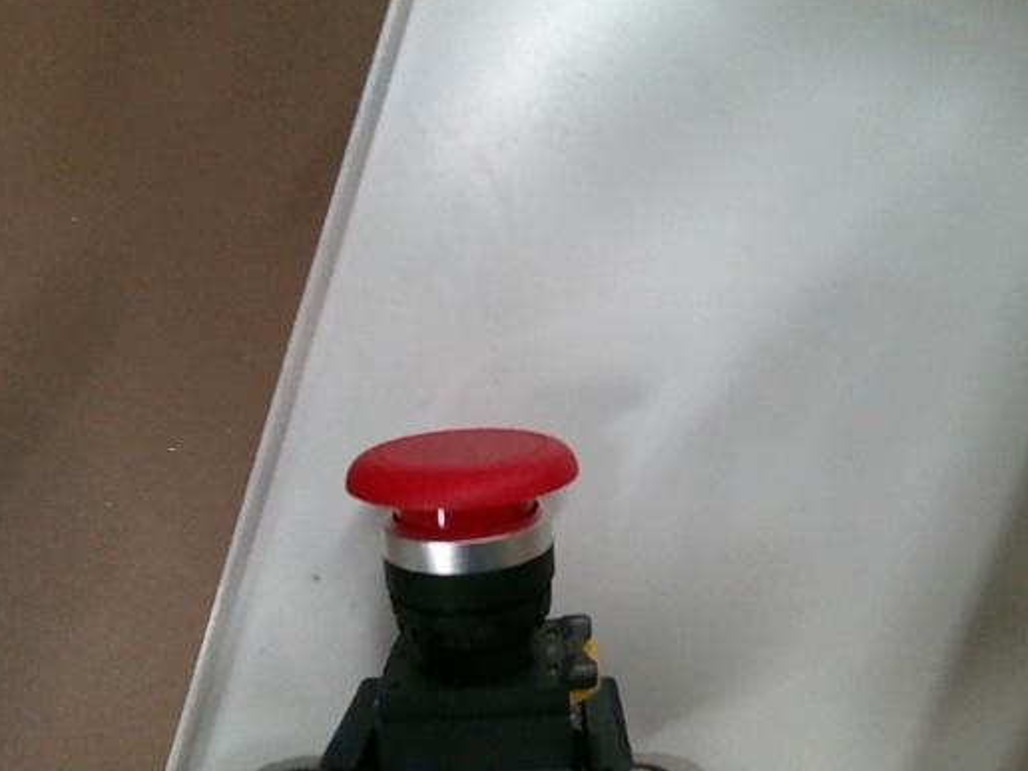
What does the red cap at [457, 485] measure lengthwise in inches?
I'd put the red cap at [457, 485] at 1.4 inches.
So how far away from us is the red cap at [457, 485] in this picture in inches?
Maybe 4.8 inches.
